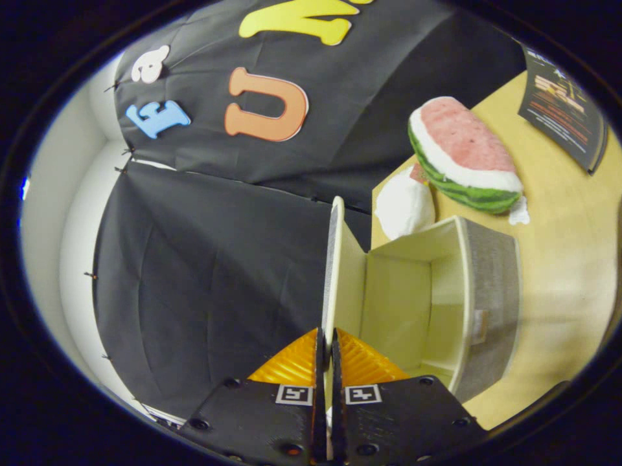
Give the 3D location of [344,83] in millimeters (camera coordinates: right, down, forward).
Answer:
(76, -477, 426)

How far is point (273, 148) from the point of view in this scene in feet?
2.457

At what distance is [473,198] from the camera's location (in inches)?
8.73

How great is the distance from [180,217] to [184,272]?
30.4 centimetres

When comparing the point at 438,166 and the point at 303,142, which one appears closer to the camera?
the point at 438,166

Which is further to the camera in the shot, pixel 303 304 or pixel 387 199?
pixel 303 304

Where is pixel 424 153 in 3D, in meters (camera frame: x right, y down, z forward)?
(0.183, -0.154, 0.284)

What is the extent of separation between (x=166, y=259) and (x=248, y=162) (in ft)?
2.138

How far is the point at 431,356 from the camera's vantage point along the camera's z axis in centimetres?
22.6

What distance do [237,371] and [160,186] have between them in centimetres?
114.8

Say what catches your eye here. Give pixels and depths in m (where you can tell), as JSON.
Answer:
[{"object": "plush watermelon slice", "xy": [463, 152], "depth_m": 0.217}, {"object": "storage box", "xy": [489, 291], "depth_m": 0.136}, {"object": "wooden table", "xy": [567, 259]}, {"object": "dark booklet", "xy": [564, 113]}]

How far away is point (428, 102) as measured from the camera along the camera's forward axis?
11.63 inches

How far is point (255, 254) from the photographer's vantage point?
91.4 cm

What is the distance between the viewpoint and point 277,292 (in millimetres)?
891

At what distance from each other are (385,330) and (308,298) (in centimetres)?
68.4

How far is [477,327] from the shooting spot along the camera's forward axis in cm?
12.0

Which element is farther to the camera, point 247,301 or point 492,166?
point 247,301

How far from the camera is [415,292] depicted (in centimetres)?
27.8
